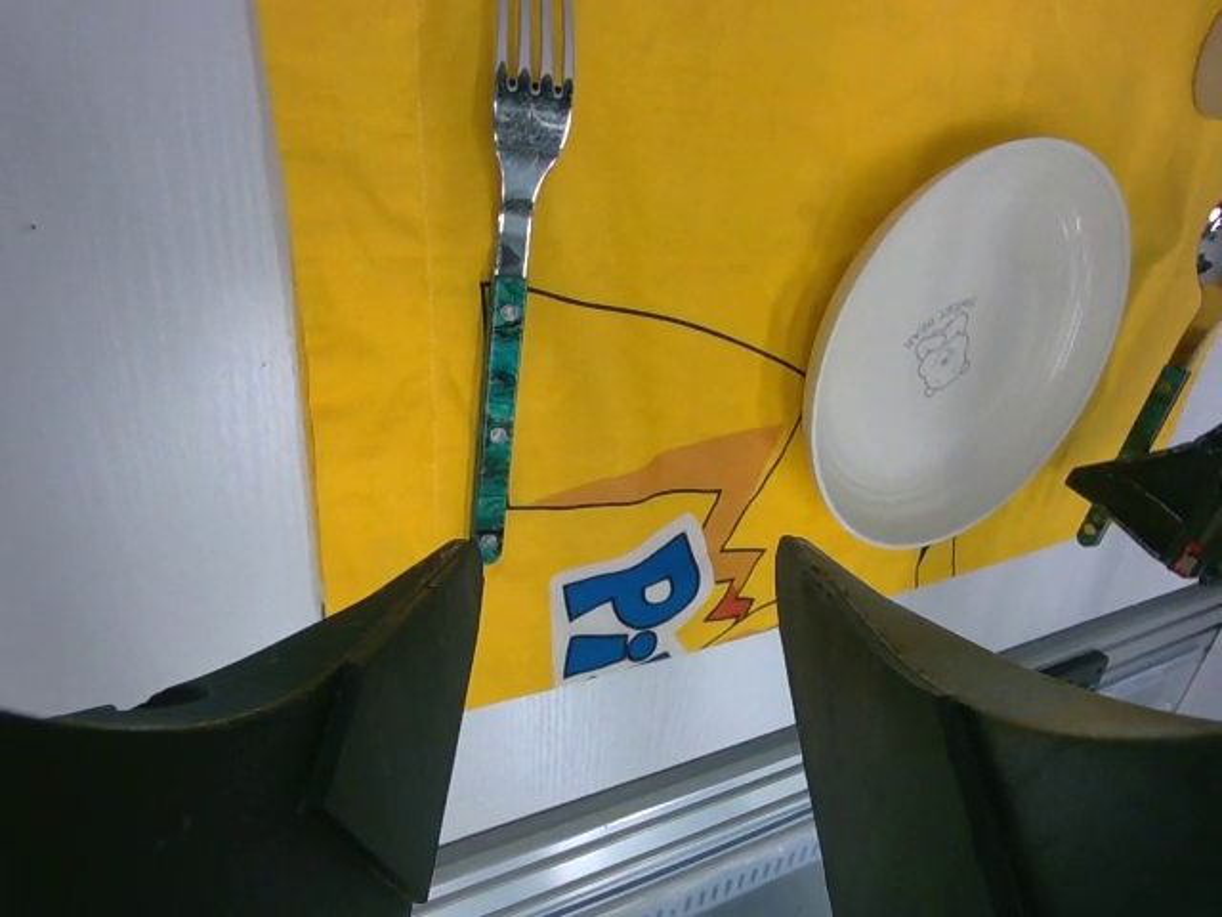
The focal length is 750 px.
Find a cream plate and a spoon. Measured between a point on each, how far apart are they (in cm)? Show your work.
Cream plate: at (965, 342), depth ~ 37.0 cm
Spoon: at (1190, 348), depth ~ 45.1 cm
Difference across the image ~ 17.8 cm
Depth difference = 45.1 - 37.0 = 8.1 cm
Straight-line distance = sqrt(difference across the image**2 + depth difference**2) = sqrt(17.8**2 + 8.1**2) = 19.6 cm
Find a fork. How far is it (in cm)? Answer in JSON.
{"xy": [531, 106], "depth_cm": 22.6}
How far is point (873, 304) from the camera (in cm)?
32.8
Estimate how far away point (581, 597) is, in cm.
33.7
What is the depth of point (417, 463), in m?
0.271
